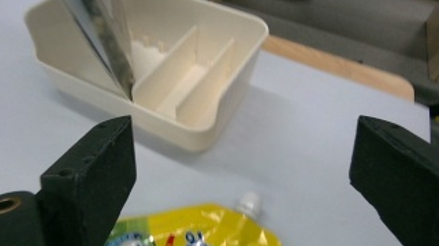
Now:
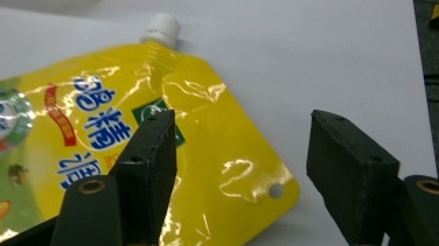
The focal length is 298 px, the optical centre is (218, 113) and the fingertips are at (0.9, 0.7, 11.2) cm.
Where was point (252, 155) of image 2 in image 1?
out of view
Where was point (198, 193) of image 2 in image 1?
out of view
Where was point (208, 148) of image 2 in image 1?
out of view
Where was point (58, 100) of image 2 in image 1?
out of view
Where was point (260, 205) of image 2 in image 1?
out of view
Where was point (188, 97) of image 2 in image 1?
out of view
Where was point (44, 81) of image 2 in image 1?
[165, 227]
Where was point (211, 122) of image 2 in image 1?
out of view
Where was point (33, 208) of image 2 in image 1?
out of view
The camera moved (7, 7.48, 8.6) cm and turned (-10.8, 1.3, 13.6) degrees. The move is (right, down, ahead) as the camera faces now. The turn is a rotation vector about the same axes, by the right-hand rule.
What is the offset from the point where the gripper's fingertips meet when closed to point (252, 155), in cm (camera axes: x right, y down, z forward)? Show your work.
In image 1: out of view, so can't triangulate
Estimated depth ≈ 14.8 cm
Right of the camera = (x - centre x) * depth / focal length = (252 - 218) * 14.8 / 298 = 1.7 cm
Down from the camera = (y - centre y) * depth / focal length = (155 - 113) * 14.8 / 298 = 2.1 cm
From the fingertips = (right, down, depth) - fingertips = (1.7, 2.1, 14.8) - (0.9, 0.7, 11.2) = (0.8, 1.4, 3.6) cm
Would closing now pinch that exact spot? no
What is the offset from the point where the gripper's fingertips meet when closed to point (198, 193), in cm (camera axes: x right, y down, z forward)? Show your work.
In image 1: out of view, so can't triangulate
Estimated depth ≈ 14.0 cm
Right of the camera = (x - centre x) * depth / focal length = (198 - 218) * 14.0 / 298 = -0.9 cm
Down from the camera = (y - centre y) * depth / focal length = (193 - 113) * 14.0 / 298 = 3.8 cm
From the fingertips = (right, down, depth) - fingertips = (-0.9, 3.8, 14.0) - (0.9, 0.7, 11.2) = (-1.8, 3.1, 2.8) cm
Would closing now pinch that exact spot? no
